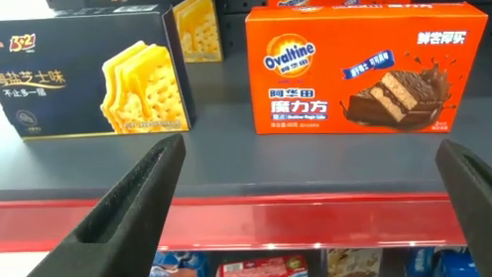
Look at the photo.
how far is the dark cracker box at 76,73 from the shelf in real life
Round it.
7 inches
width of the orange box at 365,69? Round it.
4 inches
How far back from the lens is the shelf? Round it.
10 inches
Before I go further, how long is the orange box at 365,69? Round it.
7 inches
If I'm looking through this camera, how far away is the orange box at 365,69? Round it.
10 inches
